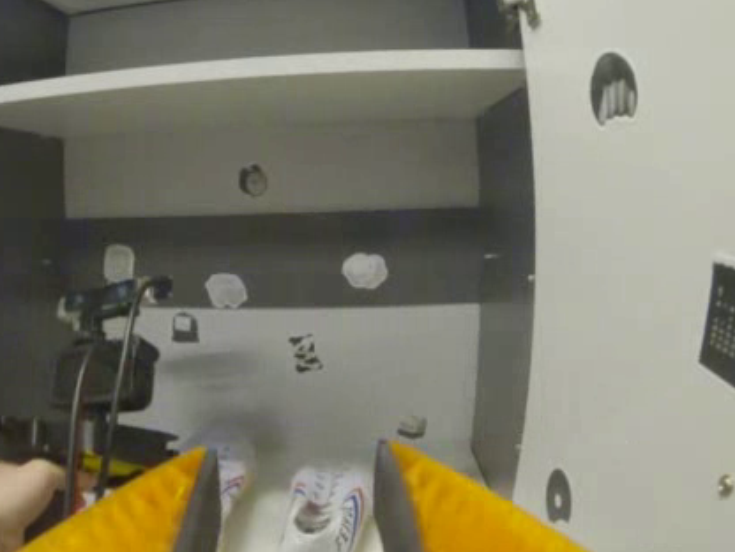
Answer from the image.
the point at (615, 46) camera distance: 0.223 m
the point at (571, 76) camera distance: 0.281 m
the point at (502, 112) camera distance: 0.468 m
